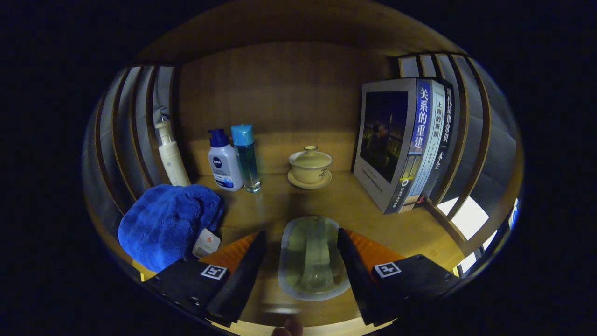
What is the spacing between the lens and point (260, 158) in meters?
0.360

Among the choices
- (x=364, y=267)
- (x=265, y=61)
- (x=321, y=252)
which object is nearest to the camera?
(x=364, y=267)

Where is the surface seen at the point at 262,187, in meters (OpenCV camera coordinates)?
(-0.086, 0.034, 0.318)

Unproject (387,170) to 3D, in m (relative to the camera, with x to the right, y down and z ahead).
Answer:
(0.141, -0.007, 0.227)

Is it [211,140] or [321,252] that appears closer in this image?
[321,252]

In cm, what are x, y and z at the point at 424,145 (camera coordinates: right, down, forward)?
(17.1, -4.6, 16.1)

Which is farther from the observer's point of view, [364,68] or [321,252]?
[364,68]

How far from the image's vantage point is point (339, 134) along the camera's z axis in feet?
1.117

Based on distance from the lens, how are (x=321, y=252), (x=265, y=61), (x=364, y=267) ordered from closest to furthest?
(x=364, y=267) → (x=321, y=252) → (x=265, y=61)

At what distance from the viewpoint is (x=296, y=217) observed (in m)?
0.238

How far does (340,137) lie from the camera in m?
0.346

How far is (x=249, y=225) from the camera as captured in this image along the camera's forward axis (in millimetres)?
216

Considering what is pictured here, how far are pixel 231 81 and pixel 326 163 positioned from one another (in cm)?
29.5

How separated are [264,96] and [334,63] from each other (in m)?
0.180

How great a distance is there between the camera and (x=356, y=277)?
7.0 centimetres

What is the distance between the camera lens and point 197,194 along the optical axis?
0.546ft

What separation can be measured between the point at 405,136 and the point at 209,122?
39.5 cm

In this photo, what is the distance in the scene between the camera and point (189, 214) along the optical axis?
0.137 meters

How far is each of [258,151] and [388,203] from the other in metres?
0.302

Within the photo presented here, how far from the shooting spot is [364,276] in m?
0.065

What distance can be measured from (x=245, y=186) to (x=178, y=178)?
15.7 centimetres

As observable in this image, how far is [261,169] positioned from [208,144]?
0.157 m
